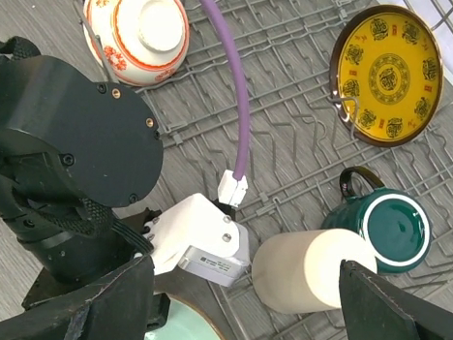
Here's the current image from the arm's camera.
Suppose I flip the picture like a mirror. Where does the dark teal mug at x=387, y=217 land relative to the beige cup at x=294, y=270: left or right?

Left

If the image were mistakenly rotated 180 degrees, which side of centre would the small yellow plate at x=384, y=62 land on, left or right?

Left

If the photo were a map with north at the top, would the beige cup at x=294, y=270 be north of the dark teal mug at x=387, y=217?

No

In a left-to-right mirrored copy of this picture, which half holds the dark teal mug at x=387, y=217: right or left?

Left

